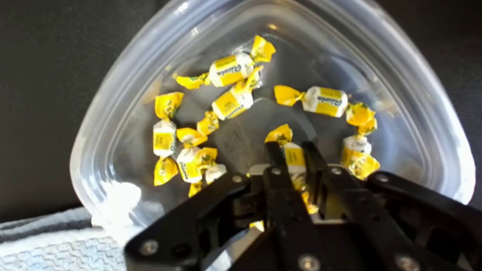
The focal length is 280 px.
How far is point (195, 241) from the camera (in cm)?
8.7
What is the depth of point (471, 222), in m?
0.094
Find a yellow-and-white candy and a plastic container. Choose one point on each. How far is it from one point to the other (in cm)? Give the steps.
Yellow-and-white candy: at (325, 101), depth: about 16.0 cm
Plastic container: at (347, 52), depth: about 15.6 cm
Offset across the image: about 2.9 cm
Depth offset = 16.0 - 15.6 = 0.4 cm
Distance = sqrt(offset across the image^2 + depth offset^2) = sqrt(2.9^2 + 0.4^2) = 2.9 cm
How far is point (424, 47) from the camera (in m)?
0.159
